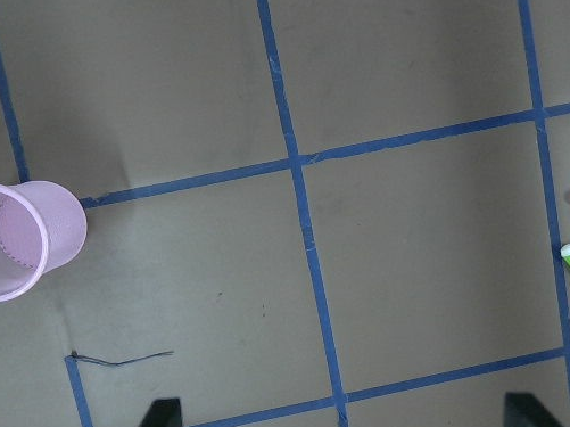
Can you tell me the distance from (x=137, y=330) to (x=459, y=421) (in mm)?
334

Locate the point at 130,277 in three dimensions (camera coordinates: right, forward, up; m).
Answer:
(-0.146, 0.505, -0.060)

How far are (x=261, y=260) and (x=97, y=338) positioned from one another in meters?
0.174

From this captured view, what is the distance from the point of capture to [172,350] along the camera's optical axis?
51.4 cm

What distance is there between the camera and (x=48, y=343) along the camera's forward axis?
1.671ft

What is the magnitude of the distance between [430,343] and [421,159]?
0.182 metres

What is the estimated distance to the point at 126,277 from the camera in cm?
50.5

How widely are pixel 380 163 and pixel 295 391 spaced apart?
238 millimetres

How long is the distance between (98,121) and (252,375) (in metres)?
0.281

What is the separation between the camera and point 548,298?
0.520 meters

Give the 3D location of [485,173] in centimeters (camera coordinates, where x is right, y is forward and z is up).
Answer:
(19.3, 50.4, 3.8)

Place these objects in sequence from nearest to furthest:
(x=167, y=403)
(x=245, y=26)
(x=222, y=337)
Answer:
(x=167, y=403) < (x=245, y=26) < (x=222, y=337)

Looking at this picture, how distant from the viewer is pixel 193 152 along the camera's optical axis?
49.3 cm

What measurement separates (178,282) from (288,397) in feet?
0.518

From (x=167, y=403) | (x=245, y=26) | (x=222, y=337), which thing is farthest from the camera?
(x=222, y=337)

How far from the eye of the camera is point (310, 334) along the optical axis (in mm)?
517

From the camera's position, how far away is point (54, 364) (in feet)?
1.680

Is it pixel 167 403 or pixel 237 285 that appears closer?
pixel 167 403

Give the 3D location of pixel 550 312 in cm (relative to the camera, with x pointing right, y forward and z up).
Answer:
(26.6, 52.2, -9.9)

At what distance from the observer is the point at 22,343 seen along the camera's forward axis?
1.669 ft

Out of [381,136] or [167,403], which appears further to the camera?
[381,136]

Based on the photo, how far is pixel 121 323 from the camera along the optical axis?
510 millimetres

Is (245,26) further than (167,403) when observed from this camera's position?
Yes
